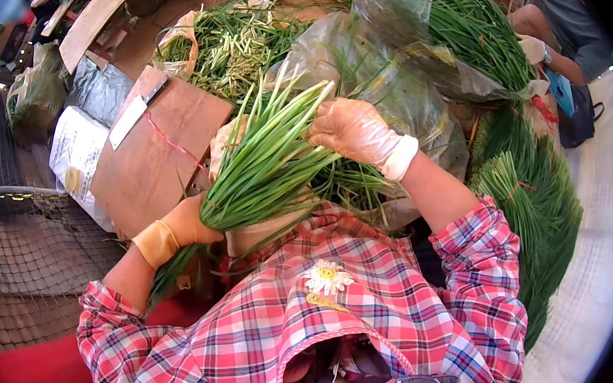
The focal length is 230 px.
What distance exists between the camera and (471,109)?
72.8 cm

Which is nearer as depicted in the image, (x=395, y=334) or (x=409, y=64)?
(x=395, y=334)

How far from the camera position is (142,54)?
0.77 meters

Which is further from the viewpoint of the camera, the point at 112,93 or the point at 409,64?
the point at 112,93

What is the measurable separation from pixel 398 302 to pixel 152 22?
1513 mm

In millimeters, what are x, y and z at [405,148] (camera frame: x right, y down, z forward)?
(113, -48, 241)

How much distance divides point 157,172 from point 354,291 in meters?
0.52

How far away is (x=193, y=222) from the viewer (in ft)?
0.96

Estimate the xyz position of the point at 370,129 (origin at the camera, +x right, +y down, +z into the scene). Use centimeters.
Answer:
(7.4, -7.1, 25.0)

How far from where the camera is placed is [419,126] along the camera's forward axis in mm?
611

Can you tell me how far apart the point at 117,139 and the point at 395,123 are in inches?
31.31

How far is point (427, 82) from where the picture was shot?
23.12 inches

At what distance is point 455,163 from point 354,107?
1.883 ft

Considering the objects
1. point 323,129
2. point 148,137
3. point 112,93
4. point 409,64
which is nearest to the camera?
point 323,129

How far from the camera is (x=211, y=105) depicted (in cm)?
48.7

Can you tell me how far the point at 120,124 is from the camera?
19.38 inches

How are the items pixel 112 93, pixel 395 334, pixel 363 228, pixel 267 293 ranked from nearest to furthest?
pixel 395 334 < pixel 267 293 < pixel 363 228 < pixel 112 93

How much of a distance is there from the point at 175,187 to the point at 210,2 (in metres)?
0.97

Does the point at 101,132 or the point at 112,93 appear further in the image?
the point at 112,93

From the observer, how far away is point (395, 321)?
177 millimetres

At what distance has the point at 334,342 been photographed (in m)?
0.17

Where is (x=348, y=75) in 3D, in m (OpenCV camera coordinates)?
(0.116, -0.305, 0.549)

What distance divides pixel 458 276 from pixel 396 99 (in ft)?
1.67
